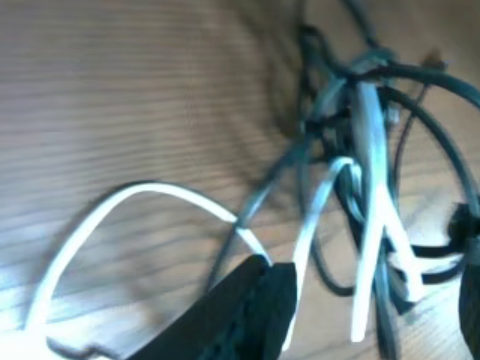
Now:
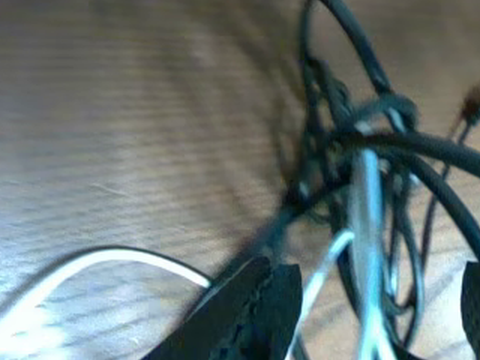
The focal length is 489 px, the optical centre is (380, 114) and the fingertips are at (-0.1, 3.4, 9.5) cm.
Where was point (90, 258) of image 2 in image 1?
[133, 189]
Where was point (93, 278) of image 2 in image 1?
[137, 205]
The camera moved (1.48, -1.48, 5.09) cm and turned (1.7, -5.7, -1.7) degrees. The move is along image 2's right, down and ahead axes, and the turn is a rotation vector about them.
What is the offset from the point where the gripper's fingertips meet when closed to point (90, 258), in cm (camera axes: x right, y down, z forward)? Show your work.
Match in image 1: (133, 189)
Lens distortion: small
Without the rotation = (133, 189) rotated by (-1.7, 5.7, 1.7) degrees = (188, 194)
Parallax in x = 188 - 90 = 98 px
Pixels from centre = 188 - 380 = -192 px
Depth = (focal length · move right - pixels from centre · move ahead) / parallax = (489 · 1.48 - (-192) · 5.09) / 98 = (723.72 - (-977.28)) / 98 = 1701 / 98 = 17.4 cm
Right of the camera ≈ -10.5 cm
Down from the camera ≈ 5.2 cm
From the fingertips = (right, down, depth) - fingertips = (-10.5, 5.2, 17.4) - (-0.1, 3.4, 9.5) = (-10.4, 1.8, 7.9) cm
Would closing now pinch that exact spot? no
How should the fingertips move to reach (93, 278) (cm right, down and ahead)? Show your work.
Match in image 1: (137, 205)
Lens distortion: small
Without the rotation = (137, 205) rotated by (-1.7, 5.7, 1.7) degrees = (191, 210)
Parallax in x = 191 - 93 = 98 px
Pixels from centre = 191 - 380 = -189 px
Depth = (focal length · move right - pixels from centre · move ahead) / parallax = (489 · 1.48 - (-189) · 5.09) / 98 = (723.72 - (-962.01)) / 98 = 1685.73 / 98 = 17.2 cm
Right of the camera = (x - centre x) · depth / focal length = (93 - 380) · 17.2 / 489 = -10.1 cm
Down from the camera = (y - centre y) · depth / focal length = (278 - 114) · 17.2 / 489 = 5.8 cm
From the fingertips = (right, down, depth) - fingertips = (-10.1, 5.8, 17.2) - (-0.1, 3.4, 9.5) = (-10.0, 2.4, 7.7) cm
Would closing now pinch that exact spot? no
